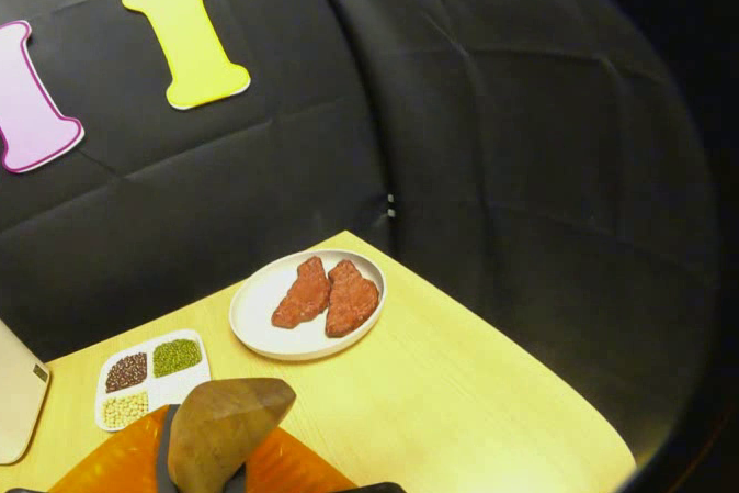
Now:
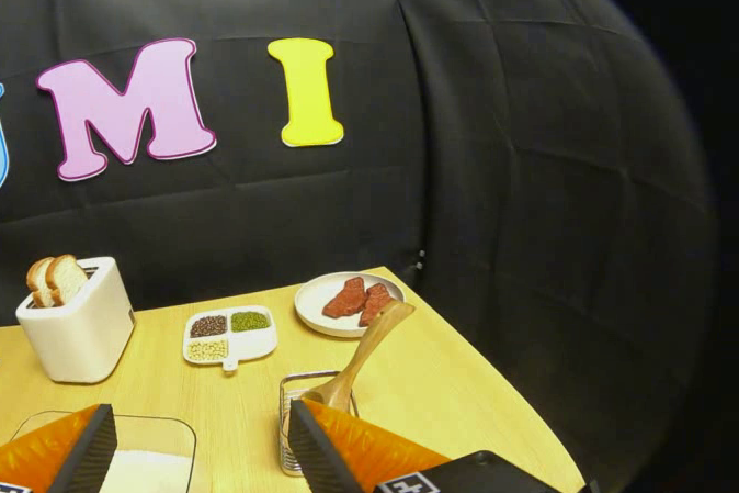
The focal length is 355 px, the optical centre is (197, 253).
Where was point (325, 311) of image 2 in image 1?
[274, 320]
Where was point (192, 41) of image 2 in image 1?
[25, 21]
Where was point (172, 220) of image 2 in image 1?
[60, 239]
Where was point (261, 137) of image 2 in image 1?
[142, 109]
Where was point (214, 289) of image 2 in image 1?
[143, 308]
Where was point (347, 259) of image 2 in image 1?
[298, 229]
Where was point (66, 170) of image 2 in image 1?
out of view
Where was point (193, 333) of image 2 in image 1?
[109, 385]
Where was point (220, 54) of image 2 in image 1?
[65, 26]
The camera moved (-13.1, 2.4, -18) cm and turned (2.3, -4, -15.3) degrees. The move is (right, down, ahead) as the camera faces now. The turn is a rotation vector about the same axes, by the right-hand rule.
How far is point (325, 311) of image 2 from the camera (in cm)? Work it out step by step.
Same point in image 1: (274, 320)
Lens distortion: too large to triangulate
Depth ~ 59.3 cm
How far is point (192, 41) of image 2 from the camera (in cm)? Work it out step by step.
Same point in image 1: (25, 21)
Lens distortion: too large to triangulate
Depth ~ 67.3 cm
